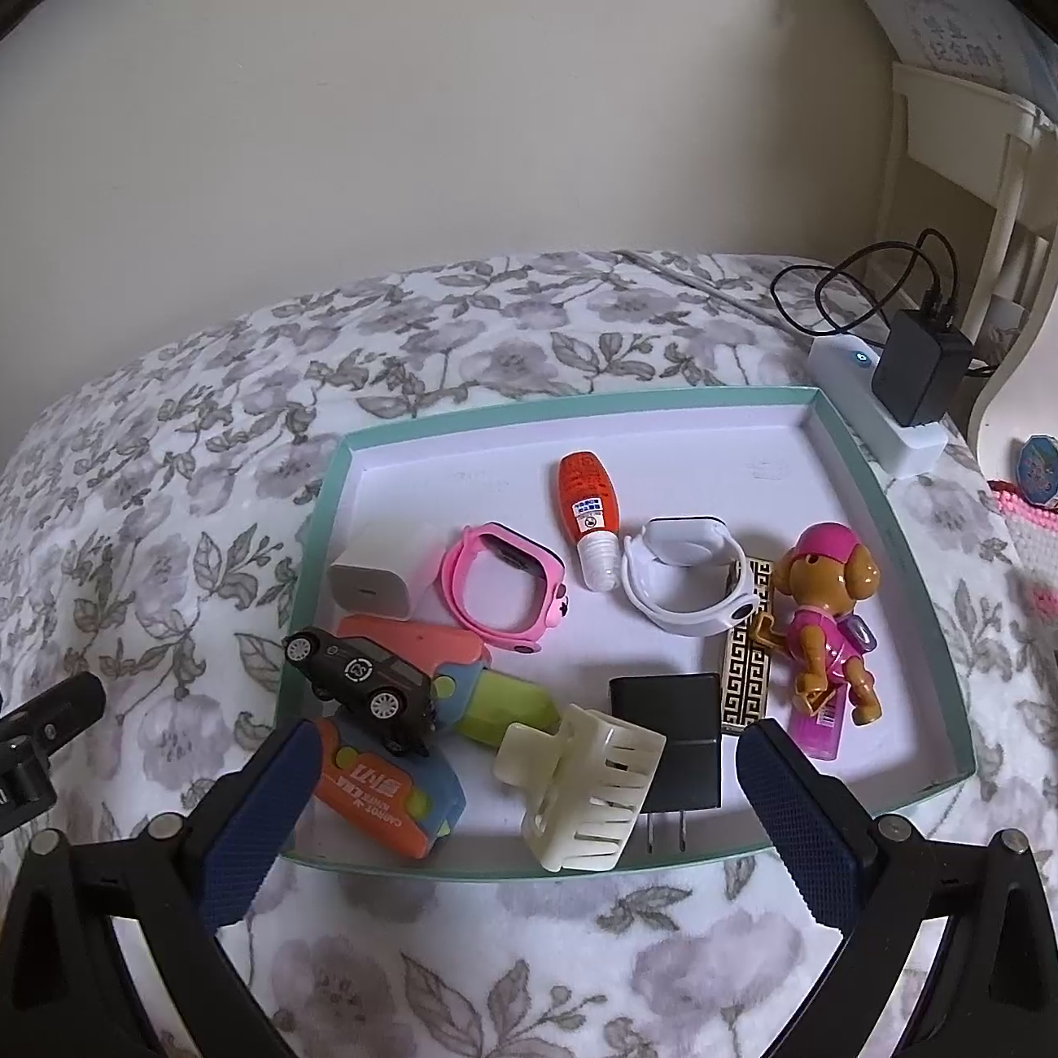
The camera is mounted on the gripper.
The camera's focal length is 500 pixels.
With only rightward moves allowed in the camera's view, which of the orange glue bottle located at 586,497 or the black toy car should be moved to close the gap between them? the black toy car
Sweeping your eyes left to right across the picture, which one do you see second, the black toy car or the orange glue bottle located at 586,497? the orange glue bottle
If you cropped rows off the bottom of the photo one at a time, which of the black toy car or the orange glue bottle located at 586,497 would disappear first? the black toy car
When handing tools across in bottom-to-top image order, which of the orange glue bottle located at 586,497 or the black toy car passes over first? the black toy car
